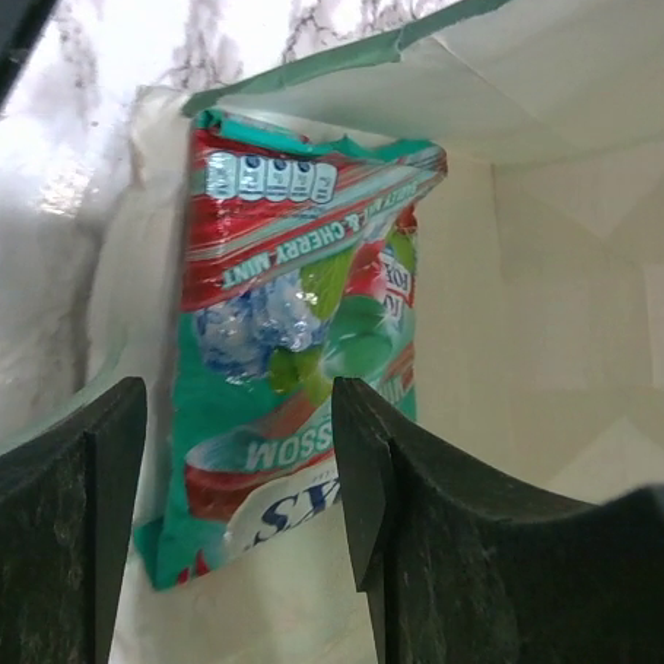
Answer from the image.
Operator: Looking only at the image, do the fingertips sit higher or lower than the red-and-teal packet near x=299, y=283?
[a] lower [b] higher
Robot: [a]
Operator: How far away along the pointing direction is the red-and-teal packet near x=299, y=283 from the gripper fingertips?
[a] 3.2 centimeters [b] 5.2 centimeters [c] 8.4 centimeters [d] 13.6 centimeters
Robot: [a]
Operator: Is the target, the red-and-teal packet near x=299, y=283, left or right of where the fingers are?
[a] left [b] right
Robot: [b]
